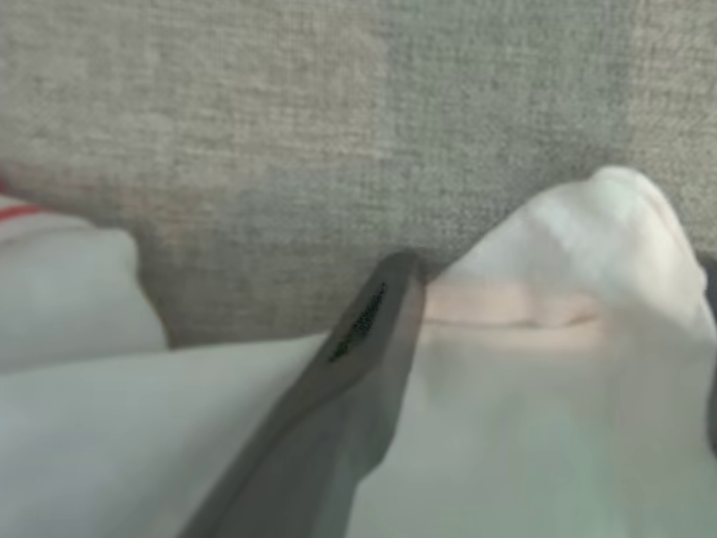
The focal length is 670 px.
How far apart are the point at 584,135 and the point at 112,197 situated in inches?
3.43

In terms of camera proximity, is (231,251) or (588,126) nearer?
(588,126)

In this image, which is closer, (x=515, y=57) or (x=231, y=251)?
(x=515, y=57)

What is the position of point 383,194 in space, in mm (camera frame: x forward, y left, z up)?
(121, -5, 13)

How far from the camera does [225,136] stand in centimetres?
12.6

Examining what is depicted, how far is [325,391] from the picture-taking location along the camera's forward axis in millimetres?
82

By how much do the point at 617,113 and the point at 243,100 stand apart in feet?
0.216

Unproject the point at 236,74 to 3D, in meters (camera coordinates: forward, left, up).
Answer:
(0.122, 0.021, 0.034)

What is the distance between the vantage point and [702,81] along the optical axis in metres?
0.100

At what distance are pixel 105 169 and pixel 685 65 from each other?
10.6 cm

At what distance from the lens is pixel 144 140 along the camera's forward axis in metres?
0.130

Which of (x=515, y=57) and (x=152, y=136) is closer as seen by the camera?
(x=515, y=57)

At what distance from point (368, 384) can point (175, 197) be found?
0.214 ft

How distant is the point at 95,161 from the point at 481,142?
71mm

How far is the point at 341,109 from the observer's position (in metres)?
0.118

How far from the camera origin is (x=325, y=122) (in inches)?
4.73

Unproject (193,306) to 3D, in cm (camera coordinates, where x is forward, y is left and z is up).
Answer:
(13.8, 3.0, -0.7)

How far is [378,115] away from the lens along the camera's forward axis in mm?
117

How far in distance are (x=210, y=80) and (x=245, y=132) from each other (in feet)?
0.035

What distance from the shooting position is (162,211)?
0.133 m

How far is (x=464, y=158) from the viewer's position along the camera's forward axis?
0.115 metres
